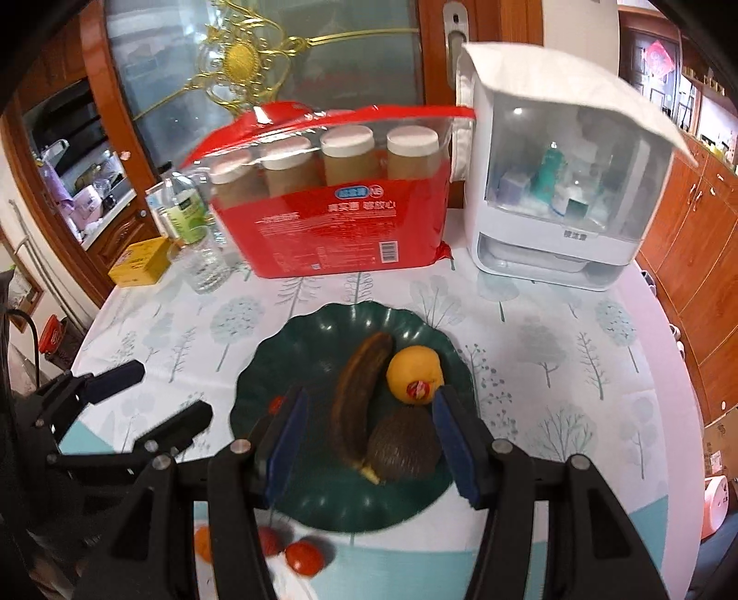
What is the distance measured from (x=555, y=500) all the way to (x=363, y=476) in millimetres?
203

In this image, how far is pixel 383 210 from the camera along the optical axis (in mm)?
294

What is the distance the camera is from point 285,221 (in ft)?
0.994

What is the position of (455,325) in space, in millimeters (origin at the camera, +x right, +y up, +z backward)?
(100, -9, -320)

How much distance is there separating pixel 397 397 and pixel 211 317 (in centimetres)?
29.7

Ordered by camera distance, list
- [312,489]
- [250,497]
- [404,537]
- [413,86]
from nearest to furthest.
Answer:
[250,497] → [404,537] → [312,489] → [413,86]

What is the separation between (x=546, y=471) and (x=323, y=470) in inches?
8.66

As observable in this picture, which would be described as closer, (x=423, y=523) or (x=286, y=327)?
(x=423, y=523)

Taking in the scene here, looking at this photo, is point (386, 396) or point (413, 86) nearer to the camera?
point (386, 396)

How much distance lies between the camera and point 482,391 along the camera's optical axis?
0.267 metres

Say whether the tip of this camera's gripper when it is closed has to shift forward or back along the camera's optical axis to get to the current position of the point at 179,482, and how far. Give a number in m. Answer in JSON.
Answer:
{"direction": "back", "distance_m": 0.071}

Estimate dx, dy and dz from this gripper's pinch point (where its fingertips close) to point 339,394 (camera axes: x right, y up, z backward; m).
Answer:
(-0.028, -0.031, -0.110)

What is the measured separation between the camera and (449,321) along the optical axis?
324 mm

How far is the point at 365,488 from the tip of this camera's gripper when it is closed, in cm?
14.5

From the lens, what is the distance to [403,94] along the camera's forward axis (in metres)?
0.352

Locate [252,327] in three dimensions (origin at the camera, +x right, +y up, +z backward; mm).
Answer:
(-157, -13, -352)

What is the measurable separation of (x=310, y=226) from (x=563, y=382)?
0.342 m

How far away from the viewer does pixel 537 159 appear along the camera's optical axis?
22.9 centimetres

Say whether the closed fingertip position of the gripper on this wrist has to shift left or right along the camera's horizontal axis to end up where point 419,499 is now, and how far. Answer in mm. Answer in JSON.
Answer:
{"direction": "right", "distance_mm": 39}

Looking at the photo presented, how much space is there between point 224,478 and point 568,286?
17.14 inches

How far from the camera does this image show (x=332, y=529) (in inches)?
7.19

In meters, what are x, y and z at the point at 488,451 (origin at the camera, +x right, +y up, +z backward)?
(0.034, -0.038, -0.070)

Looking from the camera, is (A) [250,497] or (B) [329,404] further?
(B) [329,404]

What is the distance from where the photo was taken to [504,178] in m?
0.265

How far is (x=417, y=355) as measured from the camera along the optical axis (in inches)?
9.65

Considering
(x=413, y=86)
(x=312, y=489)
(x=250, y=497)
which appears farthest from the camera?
(x=413, y=86)

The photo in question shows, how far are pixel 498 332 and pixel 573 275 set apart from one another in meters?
0.163
